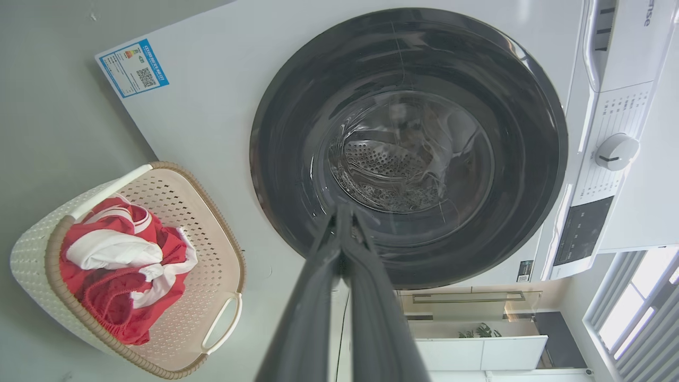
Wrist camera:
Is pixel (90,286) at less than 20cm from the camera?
No
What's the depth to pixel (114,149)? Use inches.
About 17.9in
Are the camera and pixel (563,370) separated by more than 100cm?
Yes
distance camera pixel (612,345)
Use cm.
About 219.2cm
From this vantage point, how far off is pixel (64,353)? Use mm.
About 340mm
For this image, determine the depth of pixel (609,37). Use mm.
About 298mm
